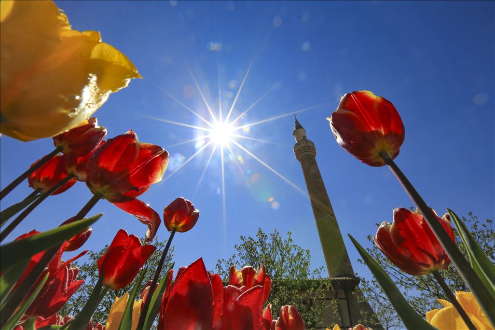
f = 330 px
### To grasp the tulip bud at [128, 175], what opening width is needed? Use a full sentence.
The tulip bud at [128, 175] is approximately 0.066m in width.

